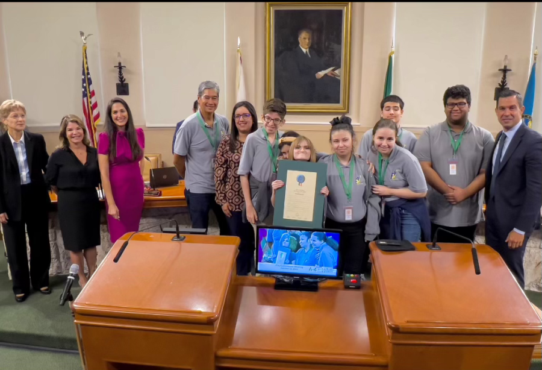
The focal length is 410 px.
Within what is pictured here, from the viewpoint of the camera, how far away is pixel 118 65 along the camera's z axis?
18.3 ft

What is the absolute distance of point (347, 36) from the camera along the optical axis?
17.9 ft

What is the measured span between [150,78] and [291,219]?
4.19 meters

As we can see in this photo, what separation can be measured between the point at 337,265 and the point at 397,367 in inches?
20.0

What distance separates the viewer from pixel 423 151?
9.07 ft

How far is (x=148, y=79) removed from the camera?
5.72 meters

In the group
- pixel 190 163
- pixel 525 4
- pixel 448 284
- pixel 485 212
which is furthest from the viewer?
pixel 525 4

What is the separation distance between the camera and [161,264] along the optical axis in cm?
163

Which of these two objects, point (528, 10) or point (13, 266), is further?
point (528, 10)

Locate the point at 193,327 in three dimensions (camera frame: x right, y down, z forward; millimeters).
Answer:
(-264, 482, 1392)

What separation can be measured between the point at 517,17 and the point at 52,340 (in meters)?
6.10

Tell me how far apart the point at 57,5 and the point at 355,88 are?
4187mm

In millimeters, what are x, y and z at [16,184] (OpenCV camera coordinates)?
(-1893, -2, 3062)

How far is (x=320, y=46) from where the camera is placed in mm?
5562

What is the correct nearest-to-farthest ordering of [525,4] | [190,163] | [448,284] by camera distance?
1. [448,284]
2. [190,163]
3. [525,4]

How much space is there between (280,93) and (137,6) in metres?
2.26

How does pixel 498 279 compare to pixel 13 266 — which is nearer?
pixel 498 279

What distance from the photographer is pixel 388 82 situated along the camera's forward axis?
541cm

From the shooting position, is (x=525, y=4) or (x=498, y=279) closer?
(x=498, y=279)

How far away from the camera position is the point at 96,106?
5.44 m

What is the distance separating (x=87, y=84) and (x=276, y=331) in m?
4.76

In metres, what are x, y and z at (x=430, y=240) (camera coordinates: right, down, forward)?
(1.03, 0.36, 2.65)

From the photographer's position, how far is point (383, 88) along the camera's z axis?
5555 mm
